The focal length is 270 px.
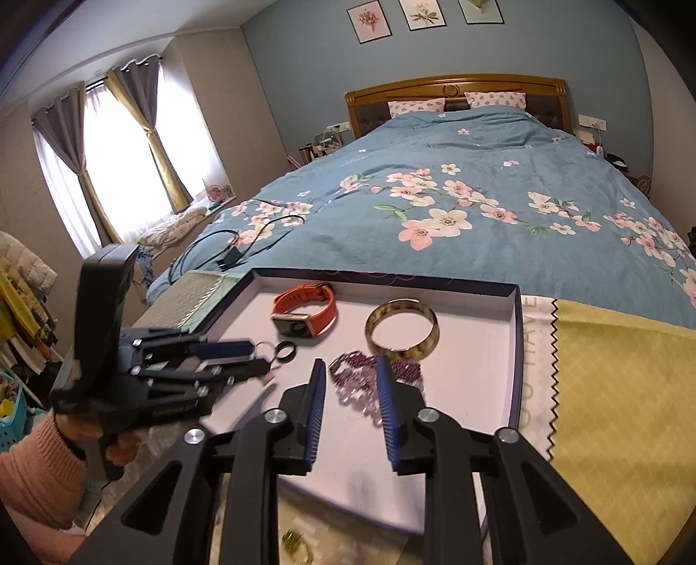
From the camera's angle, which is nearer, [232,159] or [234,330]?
[234,330]

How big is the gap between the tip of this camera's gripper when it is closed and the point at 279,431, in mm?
61

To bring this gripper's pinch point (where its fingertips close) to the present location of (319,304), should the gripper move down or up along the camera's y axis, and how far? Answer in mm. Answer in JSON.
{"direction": "up", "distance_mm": 32}

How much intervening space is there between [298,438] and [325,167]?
49.49 inches

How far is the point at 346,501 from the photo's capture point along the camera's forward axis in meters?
0.13

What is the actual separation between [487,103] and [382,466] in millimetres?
1979

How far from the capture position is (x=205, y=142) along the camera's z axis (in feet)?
6.11

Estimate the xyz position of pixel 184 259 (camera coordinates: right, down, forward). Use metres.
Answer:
(-0.620, -0.155, 0.857)

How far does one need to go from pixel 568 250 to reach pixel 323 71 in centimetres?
249.6

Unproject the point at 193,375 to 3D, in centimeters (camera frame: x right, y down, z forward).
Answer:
(-10.6, 5.1, 15.5)

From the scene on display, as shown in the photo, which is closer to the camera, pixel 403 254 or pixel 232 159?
pixel 403 254

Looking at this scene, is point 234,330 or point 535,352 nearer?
point 535,352

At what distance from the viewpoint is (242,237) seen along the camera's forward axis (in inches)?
30.81

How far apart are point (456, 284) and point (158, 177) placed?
8.922 ft

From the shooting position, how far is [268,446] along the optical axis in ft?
0.21

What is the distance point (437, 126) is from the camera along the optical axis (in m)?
1.33

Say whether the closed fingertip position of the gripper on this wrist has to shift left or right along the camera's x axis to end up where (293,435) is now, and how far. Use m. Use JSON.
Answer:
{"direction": "left", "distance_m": 0.018}

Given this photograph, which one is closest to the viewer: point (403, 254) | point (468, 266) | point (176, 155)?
point (468, 266)

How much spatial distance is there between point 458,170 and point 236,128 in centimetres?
229.1

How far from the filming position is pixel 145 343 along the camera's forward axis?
0.18 meters

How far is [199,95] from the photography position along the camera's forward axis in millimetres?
1549

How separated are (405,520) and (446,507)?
10.8 cm

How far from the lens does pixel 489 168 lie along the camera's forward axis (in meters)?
0.71

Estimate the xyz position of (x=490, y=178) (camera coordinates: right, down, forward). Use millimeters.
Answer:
(417, -361, 650)

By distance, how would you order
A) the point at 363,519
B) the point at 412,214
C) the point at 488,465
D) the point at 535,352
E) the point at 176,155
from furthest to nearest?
the point at 176,155 → the point at 412,214 → the point at 535,352 → the point at 363,519 → the point at 488,465

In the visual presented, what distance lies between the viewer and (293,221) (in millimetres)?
800

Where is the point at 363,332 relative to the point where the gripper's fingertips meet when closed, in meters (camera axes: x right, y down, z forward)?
(0.011, -0.009, 0.105)
